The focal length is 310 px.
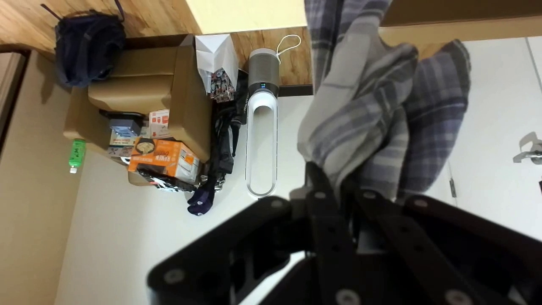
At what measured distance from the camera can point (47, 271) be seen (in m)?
2.105

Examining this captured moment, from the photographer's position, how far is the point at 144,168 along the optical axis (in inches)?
70.66

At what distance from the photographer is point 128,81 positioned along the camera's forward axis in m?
1.861

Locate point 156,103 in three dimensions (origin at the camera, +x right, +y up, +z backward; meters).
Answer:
(-0.716, 0.301, -1.904)

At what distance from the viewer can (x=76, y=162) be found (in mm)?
1740

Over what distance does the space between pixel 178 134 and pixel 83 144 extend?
21.67 inches

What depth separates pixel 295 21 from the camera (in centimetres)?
129.0

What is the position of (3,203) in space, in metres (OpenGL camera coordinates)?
(-1.552, -0.288, -1.790)

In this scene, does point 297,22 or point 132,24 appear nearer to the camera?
point 297,22

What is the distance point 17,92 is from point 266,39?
5.183 feet

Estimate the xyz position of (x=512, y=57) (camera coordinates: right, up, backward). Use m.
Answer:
(1.648, 0.659, -2.139)

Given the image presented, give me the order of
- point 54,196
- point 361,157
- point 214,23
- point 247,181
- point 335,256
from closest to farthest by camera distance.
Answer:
1. point 335,256
2. point 361,157
3. point 214,23
4. point 247,181
5. point 54,196

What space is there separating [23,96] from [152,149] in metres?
0.888

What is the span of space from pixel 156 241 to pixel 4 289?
86.0 centimetres

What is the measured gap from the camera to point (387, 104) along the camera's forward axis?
152 mm

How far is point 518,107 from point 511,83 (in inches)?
6.99

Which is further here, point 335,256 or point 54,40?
point 54,40

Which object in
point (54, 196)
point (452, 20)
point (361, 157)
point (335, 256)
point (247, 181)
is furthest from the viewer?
point (54, 196)

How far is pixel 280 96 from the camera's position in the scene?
259.4 cm

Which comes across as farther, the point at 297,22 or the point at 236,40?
the point at 236,40

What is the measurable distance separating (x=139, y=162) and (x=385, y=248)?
1887mm

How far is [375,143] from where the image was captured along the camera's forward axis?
15.2 centimetres

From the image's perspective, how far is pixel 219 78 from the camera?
6.503 ft
